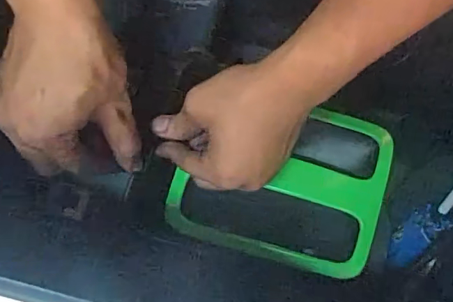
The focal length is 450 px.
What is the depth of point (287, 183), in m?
0.385
